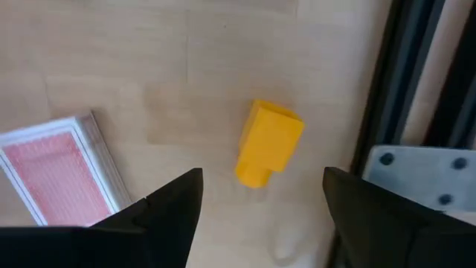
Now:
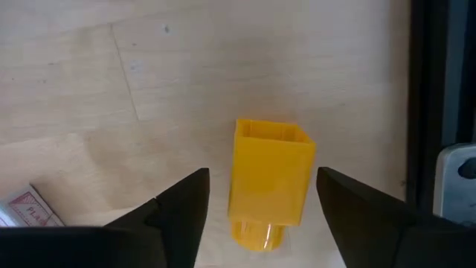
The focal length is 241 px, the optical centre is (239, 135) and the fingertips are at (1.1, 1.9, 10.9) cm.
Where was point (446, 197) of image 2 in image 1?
[370, 174]
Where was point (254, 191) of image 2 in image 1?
[261, 143]
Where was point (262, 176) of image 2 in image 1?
[268, 135]
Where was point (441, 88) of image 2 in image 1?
[382, 107]
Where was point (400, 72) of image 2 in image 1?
[363, 90]
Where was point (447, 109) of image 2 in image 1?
[382, 120]
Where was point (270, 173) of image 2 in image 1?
[274, 133]
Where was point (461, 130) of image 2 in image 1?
[387, 135]
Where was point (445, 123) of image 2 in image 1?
[379, 129]
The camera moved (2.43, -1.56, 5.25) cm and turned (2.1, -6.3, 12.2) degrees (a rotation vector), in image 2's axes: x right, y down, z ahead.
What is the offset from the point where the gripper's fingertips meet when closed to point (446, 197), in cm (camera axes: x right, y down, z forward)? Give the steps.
In image 1: (370, 174)
Lens distortion: small
Corrected for the turn = (370, 174) rotated by (-2.1, 6.3, -12.2) degrees = (414, 152)
Shift in y = 152 - 197 = -45 px
Pixels from centre = 152 - 135 = 17 px
Depth = (focal length * move down - pixels from centre * move ahead) / shift = (241 * (-1.56) - 17 * 5.25) / (-45) = (-375.96 - 89.25) / (-45) = -465.21 / (-45) = 10.3 cm
Right of the camera ≈ 9.0 cm
Down from the camera ≈ 2.7 cm
Offset = (right, down, depth) - fingertips = (9.0, 2.7, 10.3) - (1.1, 1.9, 10.9) = (7.9, 0.8, -0.6) cm
If I closed now, would that point be between the fingertips? no
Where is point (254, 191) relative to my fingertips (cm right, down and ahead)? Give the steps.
In image 1: (261, 143)
Lens distortion: small
Corrected for the turn = (261, 143) rotated by (-2.1, 6.3, -12.2) degrees = (290, 144)
Shift in y = 144 - 191 = -47 px
Pixels from centre = 144 - 135 = 9 px
Depth = (focal length * move down - pixels from centre * move ahead) / shift = (241 * (-1.56) - 9 * 5.25) / (-47) = (-375.96 - 47.25) / (-47) = -423.21 / (-47) = 9.0 cm
Right of the camera = (x - centre x) * depth / focal length = (254 - 239) * 9.0 / 241 = 0.6 cm
Down from the camera = (y - centre y) * depth / focal length = (191 - 135) * 9.0 / 241 = 2.1 cm
Offset = (right, down, depth) - fingertips = (0.6, 2.1, 9.0) - (1.1, 1.9, 10.9) = (-0.5, 0.2, -1.9) cm
If I closed now, would that point be between the fingertips? yes
